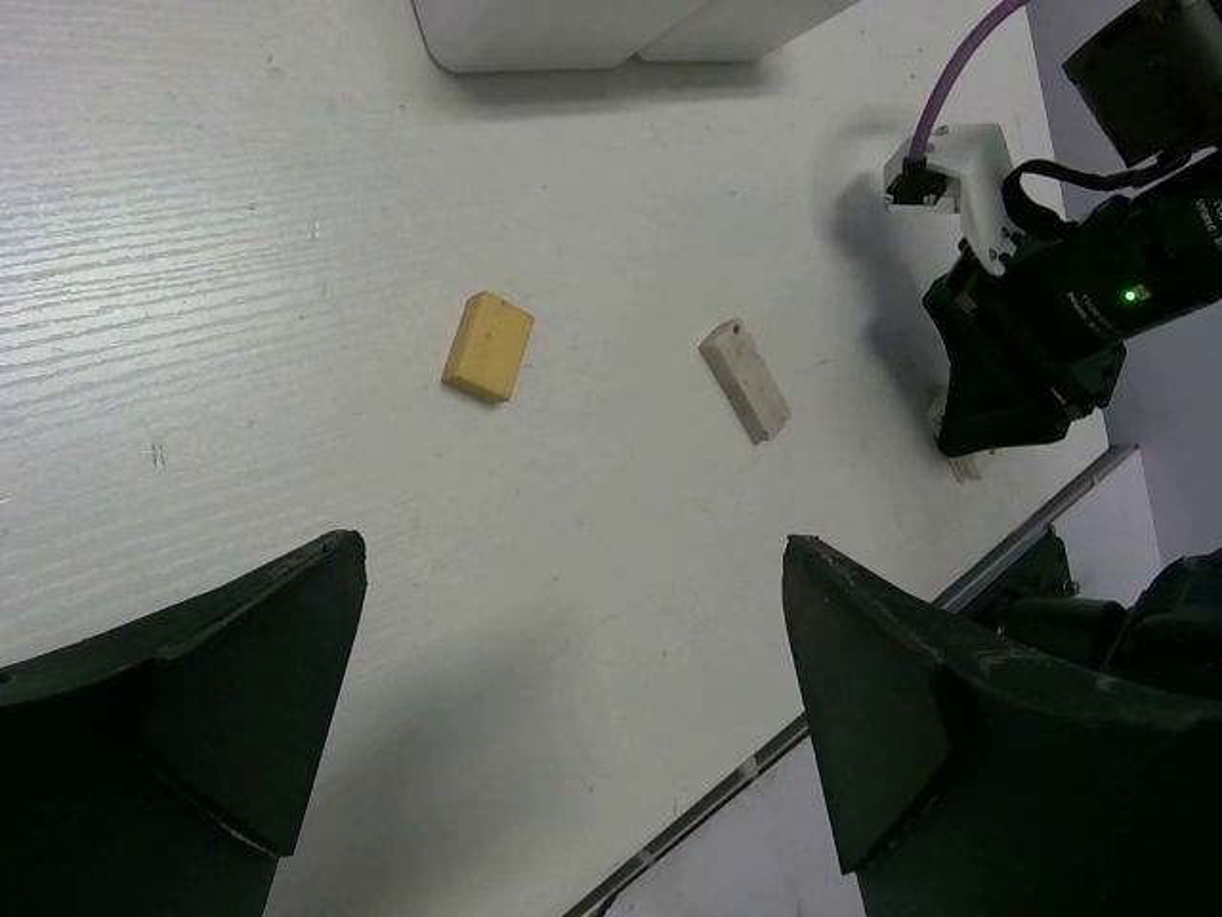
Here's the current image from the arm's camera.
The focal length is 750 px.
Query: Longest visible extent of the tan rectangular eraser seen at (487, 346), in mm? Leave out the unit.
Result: 35
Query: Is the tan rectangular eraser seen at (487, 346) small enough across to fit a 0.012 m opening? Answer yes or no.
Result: no
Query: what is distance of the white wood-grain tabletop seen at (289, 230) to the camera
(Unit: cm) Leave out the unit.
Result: 22.8
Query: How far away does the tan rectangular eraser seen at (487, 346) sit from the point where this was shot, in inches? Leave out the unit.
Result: 10.0
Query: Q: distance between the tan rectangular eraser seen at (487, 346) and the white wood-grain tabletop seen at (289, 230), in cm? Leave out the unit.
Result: 7.0
